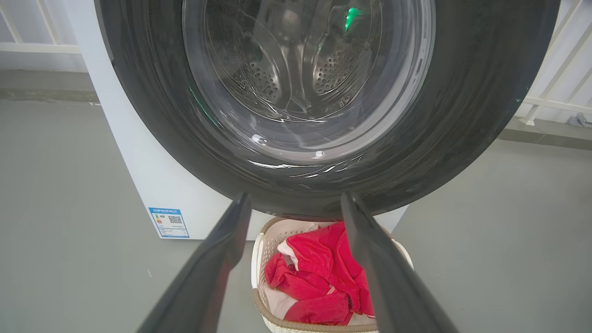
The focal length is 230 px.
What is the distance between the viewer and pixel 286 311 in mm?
464

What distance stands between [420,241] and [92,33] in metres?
0.897

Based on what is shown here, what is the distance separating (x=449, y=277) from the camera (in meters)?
0.629

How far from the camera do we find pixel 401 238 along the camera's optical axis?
0.717 meters

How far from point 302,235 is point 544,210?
1092mm

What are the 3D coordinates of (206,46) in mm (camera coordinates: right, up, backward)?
(-138, 199, -333)

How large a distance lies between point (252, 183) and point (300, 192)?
92mm

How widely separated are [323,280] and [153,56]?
1.614ft

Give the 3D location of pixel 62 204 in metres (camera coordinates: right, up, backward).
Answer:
(-0.736, -0.082, -0.662)

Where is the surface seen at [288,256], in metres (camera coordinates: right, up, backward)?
(-0.022, -0.183, -0.523)

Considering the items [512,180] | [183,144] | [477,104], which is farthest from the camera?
[512,180]

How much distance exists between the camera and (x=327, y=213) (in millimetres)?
423

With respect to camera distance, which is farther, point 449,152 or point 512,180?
point 512,180

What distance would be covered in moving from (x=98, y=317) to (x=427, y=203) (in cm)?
102.7

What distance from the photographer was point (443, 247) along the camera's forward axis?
27.89 inches

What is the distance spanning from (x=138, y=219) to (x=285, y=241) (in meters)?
0.467

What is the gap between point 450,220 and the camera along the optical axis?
80.7 centimetres

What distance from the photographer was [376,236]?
2.95 inches

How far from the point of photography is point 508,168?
1.142 metres

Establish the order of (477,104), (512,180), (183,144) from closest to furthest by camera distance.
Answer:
(477,104) → (183,144) → (512,180)

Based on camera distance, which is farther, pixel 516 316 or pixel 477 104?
pixel 516 316

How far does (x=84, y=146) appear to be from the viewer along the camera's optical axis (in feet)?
2.906

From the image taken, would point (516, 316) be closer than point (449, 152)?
No
